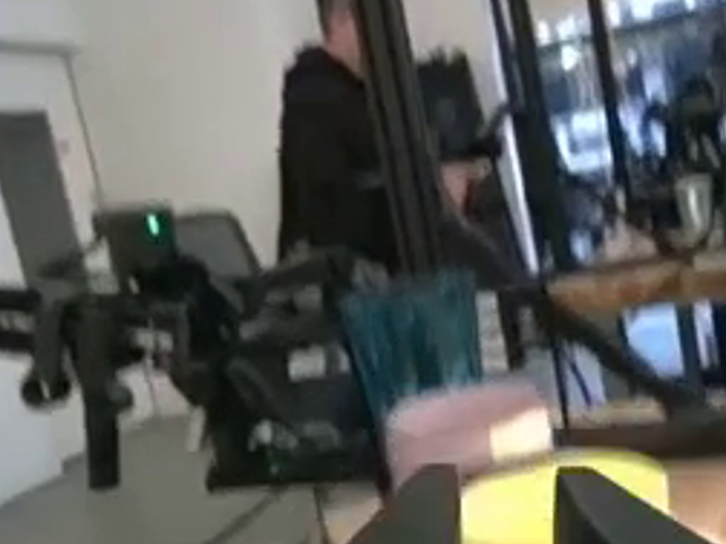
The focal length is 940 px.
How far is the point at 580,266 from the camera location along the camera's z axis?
2.02 metres

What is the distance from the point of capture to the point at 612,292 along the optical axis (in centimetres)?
177.4

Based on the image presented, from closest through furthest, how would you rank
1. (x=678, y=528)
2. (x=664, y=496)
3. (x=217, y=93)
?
(x=678, y=528), (x=664, y=496), (x=217, y=93)

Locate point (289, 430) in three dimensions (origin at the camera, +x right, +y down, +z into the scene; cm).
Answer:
(-7.1, 15.7, 92.7)

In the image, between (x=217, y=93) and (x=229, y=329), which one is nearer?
(x=229, y=329)

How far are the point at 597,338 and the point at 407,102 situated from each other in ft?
0.82

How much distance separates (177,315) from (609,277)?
1165mm

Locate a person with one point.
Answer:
[329,119]

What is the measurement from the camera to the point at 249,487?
921 millimetres

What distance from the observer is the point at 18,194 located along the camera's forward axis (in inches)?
175.64

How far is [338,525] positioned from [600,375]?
329mm

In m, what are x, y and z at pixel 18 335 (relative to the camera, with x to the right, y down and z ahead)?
(-0.307, 0.058, 0.871)

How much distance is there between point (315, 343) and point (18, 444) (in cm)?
367.5

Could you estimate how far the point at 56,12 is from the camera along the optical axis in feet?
15.80

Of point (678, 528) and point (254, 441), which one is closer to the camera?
point (678, 528)

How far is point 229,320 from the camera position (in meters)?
0.91

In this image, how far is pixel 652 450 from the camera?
76.2cm

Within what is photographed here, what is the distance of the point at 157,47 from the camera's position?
468.2 cm
